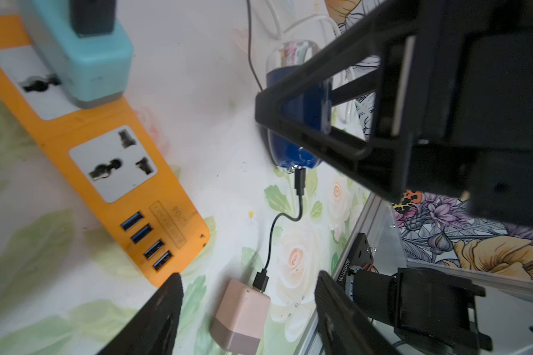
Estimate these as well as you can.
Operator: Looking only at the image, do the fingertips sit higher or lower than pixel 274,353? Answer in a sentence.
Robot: The fingertips are higher in the image.
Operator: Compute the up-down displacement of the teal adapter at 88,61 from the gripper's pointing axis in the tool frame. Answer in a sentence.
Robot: Offset is 8.9 cm up.
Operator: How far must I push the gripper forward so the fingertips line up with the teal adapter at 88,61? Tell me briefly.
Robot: 2.6 cm along the approach axis.
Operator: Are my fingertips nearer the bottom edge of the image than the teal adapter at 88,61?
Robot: Yes.
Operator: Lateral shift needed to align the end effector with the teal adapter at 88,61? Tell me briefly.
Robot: Best guess: 6.4 cm to the left.
